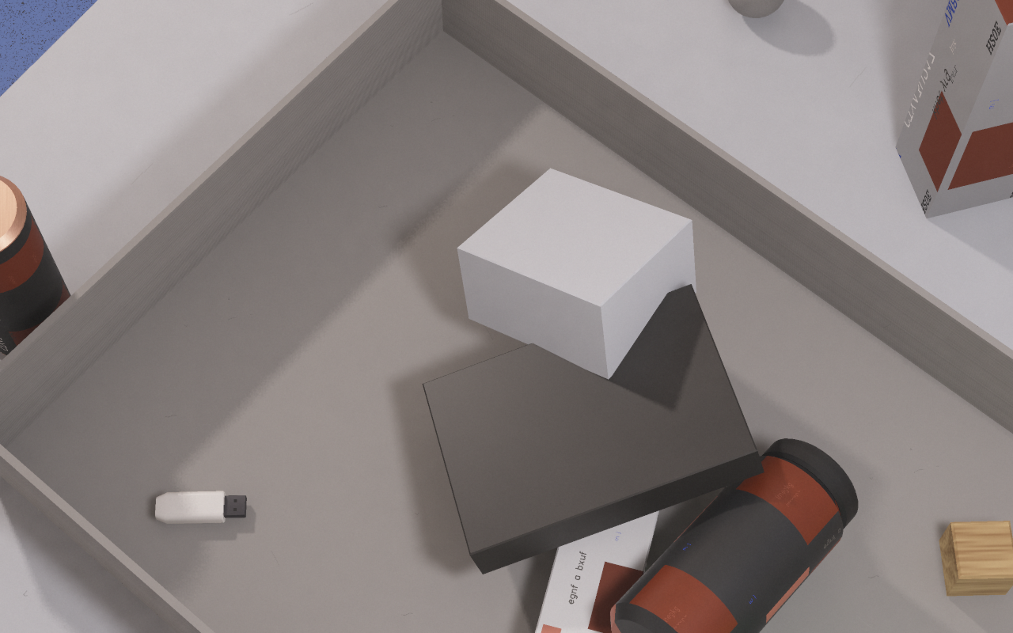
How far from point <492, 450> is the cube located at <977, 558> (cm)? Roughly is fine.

About 27 cm

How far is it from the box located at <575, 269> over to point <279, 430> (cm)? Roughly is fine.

About 21 cm

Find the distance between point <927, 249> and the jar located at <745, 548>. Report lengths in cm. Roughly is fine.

About 27 cm

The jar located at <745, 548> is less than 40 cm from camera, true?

No

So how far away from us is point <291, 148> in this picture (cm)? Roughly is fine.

About 109 cm

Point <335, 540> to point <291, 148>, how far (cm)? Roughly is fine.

About 25 cm

